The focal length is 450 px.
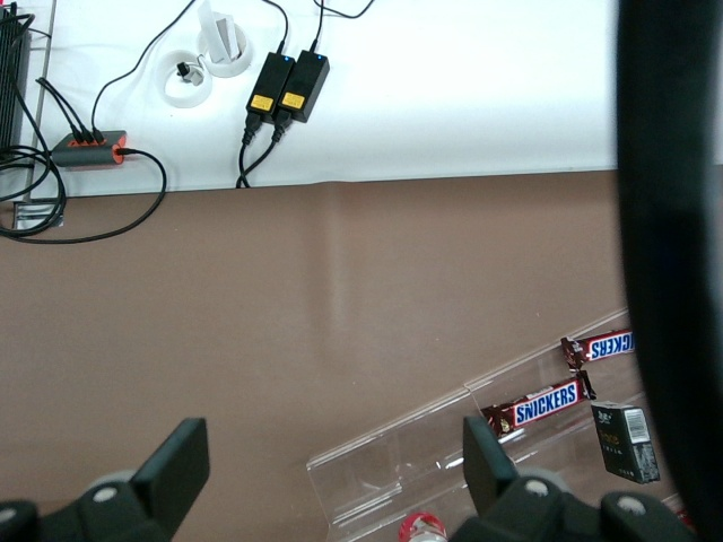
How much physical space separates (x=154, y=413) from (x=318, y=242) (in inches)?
11.96

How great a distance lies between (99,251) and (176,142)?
0.19 meters

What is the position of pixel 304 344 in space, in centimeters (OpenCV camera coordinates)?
(-8.4, 10.2, 58.8)

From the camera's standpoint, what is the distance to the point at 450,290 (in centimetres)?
61.1

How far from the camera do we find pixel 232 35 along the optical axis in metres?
0.66

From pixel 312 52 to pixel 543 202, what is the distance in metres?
0.41

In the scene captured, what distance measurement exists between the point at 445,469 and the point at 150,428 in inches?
14.50

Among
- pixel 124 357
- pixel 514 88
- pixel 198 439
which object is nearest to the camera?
pixel 198 439

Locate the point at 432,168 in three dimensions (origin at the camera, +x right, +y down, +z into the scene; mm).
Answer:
(97, -150, 681)

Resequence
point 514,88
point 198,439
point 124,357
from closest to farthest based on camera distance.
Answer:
1. point 198,439
2. point 124,357
3. point 514,88

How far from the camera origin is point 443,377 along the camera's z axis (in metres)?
0.58

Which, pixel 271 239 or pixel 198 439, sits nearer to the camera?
pixel 198 439

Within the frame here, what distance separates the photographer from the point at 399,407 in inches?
22.28

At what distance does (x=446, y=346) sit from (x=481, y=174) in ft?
0.90

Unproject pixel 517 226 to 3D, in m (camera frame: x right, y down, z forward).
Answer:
(0.215, -0.060, 0.645)

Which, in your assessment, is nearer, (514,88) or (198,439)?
(198,439)

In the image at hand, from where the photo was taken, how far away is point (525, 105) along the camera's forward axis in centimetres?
67.6

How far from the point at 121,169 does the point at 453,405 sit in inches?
22.61

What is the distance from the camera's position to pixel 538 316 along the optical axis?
597 mm

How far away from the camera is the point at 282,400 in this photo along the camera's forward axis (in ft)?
1.86

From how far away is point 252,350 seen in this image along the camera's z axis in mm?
585

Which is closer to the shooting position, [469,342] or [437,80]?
[469,342]

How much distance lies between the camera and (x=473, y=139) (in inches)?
26.63
